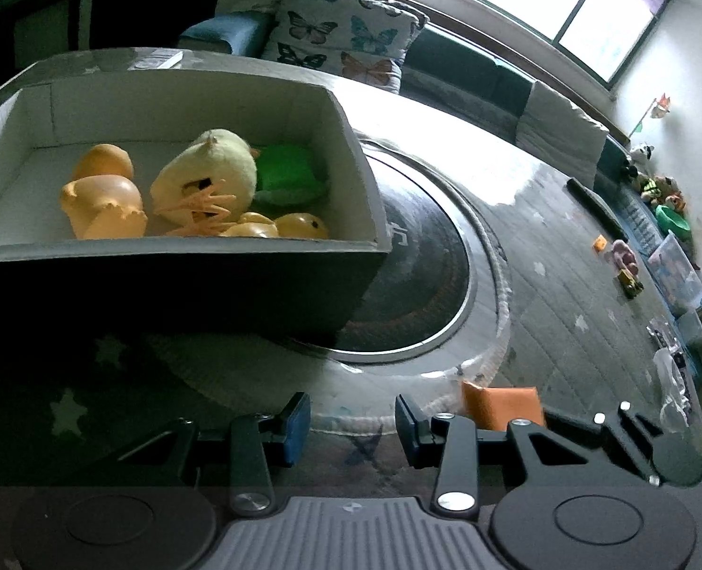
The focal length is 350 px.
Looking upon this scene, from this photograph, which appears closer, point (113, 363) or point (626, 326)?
point (113, 363)

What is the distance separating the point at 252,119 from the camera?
26.1 cm

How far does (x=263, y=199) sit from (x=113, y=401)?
0.149 metres

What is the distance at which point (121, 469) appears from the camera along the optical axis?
5.9 centimetres

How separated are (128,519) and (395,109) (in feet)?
1.692

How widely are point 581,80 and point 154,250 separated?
9.948ft

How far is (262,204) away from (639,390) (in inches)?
16.19

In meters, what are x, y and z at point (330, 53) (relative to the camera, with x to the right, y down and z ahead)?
(-0.087, -0.971, 1.232)

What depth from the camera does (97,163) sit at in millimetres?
161

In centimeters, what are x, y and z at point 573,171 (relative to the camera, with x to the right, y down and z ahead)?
(125.2, -67.3, 162.7)

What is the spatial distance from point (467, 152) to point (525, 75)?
1.678m

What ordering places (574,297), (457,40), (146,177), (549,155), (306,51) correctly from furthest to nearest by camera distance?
(549,155) > (457,40) > (306,51) > (574,297) > (146,177)

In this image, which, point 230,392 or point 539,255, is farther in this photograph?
point 539,255

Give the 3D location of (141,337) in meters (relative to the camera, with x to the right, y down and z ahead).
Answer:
(-0.110, 0.025, 0.160)

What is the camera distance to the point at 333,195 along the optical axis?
0.717 feet

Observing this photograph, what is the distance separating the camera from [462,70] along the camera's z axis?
4.897 ft

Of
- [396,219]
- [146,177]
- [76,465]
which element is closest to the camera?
[76,465]

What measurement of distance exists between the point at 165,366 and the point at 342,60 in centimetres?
147.0

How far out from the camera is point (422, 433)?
10.4cm

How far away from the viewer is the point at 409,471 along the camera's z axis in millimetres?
164

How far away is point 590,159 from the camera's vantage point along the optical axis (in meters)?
1.598

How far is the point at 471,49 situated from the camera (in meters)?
1.415

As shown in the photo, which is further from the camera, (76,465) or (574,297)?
(574,297)
